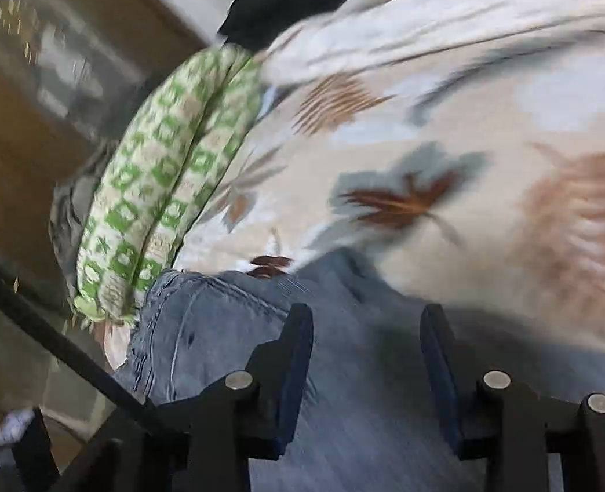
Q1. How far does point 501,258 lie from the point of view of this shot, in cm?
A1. Roughly 20.9cm.

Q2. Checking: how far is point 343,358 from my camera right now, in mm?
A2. That's 209mm.

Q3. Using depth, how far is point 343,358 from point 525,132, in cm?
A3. Just about 22.4cm.

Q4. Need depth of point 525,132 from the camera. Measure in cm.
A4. Around 23.5cm.

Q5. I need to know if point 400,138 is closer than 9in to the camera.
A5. No.

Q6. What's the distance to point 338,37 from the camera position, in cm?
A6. About 47.3cm.

